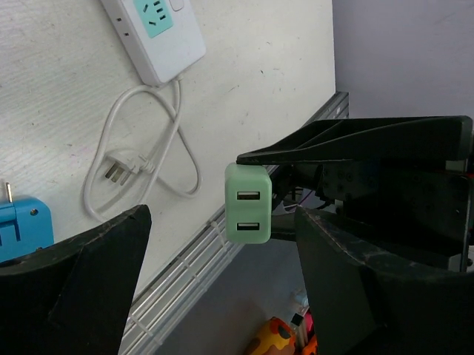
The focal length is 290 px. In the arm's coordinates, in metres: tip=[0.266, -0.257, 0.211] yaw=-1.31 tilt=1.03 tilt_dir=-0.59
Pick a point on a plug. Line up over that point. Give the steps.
Plug: pixel (129, 162)
Where the gripper would land: (63, 161)
Offset right in the picture: about 0.049 m
Offset up in the picture: about -0.006 m
Picture right, in the arm's axes = (cos(yaw), sin(yaw)) = (cos(-1.31), sin(-1.31)) = (0.258, -0.966)
Picture up, in the arm's axes = (-sin(yaw), cos(yaw)) = (0.966, 0.258)
Move = offset right * picture right + offset up * picture up = 0.049 * (0.258, -0.966) + (-0.006) * (0.966, 0.258) = (0.007, -0.049) m
New position = tip + move = (0.266, -0.257) + (0.007, -0.049) = (0.273, -0.306) m
Length of the move = sqrt(0.007^2 + (-0.049)^2) = 0.049 m
Lined up already (within 0.02 m)? 0.049 >= 0.02, so no
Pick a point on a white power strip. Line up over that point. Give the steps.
White power strip: pixel (158, 32)
Where the gripper would land: (63, 161)
Offset right in the picture: about 0.089 m
Offset up in the picture: about 0.117 m
Picture right, in the arm's axes = (cos(yaw), sin(yaw)) = (cos(-1.31), sin(-1.31)) = (0.258, -0.966)
Picture up, in the arm's axes = (-sin(yaw), cos(yaw)) = (0.966, 0.258)
Move = offset right * picture right + offset up * picture up = 0.089 * (0.258, -0.966) + 0.117 * (0.966, 0.258) = (0.136, -0.056) m
New position = tip + move = (0.266, -0.257) + (0.136, -0.056) = (0.402, -0.313) m
Length of the move = sqrt(0.136^2 + (-0.056)^2) = 0.147 m
Lined up already (within 0.02 m)? 0.147 >= 0.02, so no
